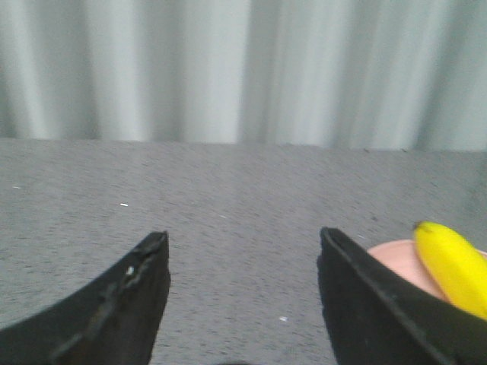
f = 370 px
distance from camera to the banana?
(a) 0.493 meters
(b) 1.222 meters
(c) 0.776 meters
(d) 0.313 meters
Answer:
d
Tell me which way, left or right, the TCP should go for the banana.
(a) left
(b) right
Answer:
b
